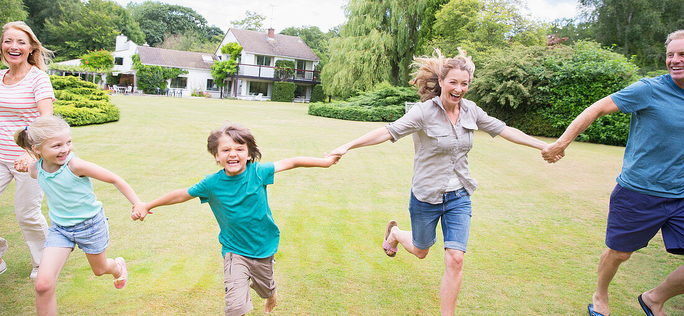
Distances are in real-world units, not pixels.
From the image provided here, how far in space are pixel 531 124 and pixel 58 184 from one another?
20502 mm

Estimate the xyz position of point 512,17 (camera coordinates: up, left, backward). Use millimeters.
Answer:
(8530, -10360, -27062)

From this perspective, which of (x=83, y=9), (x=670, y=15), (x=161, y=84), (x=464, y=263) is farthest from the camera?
(x=83, y=9)

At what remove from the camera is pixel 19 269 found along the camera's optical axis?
14.0 ft

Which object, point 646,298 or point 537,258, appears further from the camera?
point 537,258

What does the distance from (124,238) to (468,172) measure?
4.00 meters

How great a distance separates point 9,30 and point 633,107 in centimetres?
517

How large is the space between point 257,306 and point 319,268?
97cm

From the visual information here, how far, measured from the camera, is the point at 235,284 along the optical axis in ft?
9.91

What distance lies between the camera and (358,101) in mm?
26469

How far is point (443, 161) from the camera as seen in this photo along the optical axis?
3.67 metres

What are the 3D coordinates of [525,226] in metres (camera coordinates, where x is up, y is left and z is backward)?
(-1.04, -2.77, -6.71)

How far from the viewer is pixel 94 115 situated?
1484 cm

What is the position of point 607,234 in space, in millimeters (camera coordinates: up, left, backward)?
(-648, -2252, -3777)

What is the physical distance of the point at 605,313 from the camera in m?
3.83

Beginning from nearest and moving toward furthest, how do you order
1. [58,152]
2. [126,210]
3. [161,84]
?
[58,152] → [126,210] → [161,84]

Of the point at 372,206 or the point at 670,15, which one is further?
the point at 670,15

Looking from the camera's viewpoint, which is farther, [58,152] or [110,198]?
[110,198]

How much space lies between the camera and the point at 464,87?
364cm

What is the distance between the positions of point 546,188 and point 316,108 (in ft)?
61.3

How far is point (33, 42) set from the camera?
3.95 meters

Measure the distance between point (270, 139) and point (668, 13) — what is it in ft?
112

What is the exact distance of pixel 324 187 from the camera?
8641 millimetres
